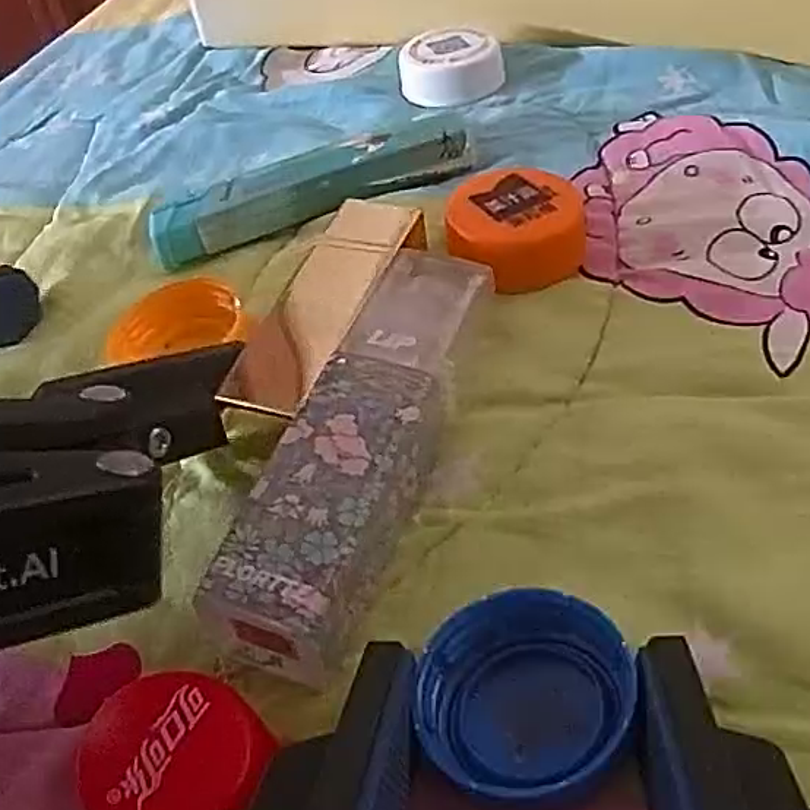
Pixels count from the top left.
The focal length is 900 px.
Query: To reach the orange lid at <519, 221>, which vertical direction in the picture must the blue cap at <527, 683> travel?
Result: up
Query: To reach the red cap at <170, 756>, which way would the orange lid need to slide across the image, right or left?
Result: left
Query: In terms of the image's left and right, which way does the red cap at <170, 756> go to reach the blue cap at <527, 683>?
Result: right
Query: From what you can see, is the orange lid narrow enough to fit between fingers opened to 5.3 cm?
Result: Yes.
Query: Starting from the orange lid, which way in the image do you go to reach the red cap at <170, 756>: up or down?
Result: down
